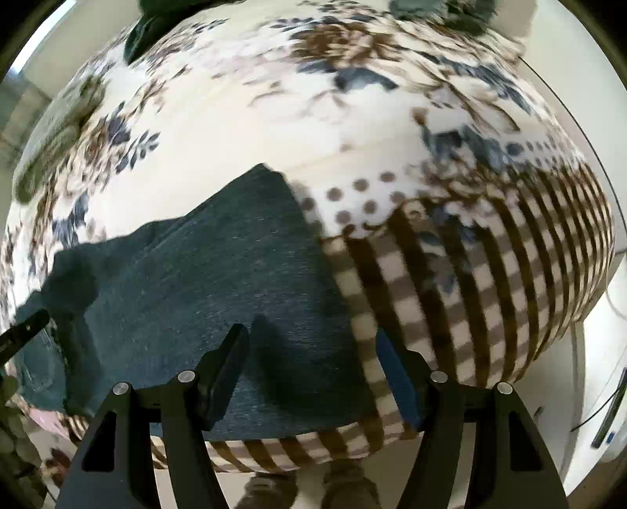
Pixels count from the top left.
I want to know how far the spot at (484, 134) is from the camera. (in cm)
18.0cm.
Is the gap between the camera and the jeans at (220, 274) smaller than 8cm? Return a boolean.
False
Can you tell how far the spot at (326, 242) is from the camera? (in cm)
17.9cm.
